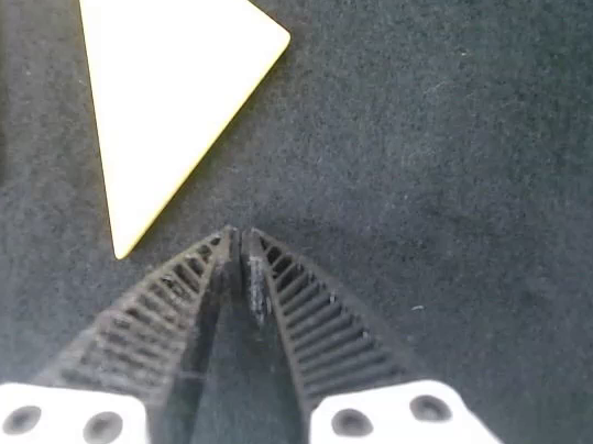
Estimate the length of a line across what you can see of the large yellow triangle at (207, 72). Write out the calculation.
Real size ≈ 5.5 cm
Edges: (92, 89), (274, 63)
Apparent size = sqrt((274 - 92)^2 + (89 - 63)^2) = 184 px
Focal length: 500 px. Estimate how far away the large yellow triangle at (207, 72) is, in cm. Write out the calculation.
Distance from the camera = focal length * real size / apparent size = 500 * 5.5 / 184 = 14.9 cm
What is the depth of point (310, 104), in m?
0.150
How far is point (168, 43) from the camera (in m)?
0.147
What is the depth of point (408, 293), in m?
0.152
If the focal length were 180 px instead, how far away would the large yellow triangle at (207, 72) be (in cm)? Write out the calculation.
Distance from the camera = focal length * real size / apparent size = 180 * 5.5 / 184 = 5.4 cm
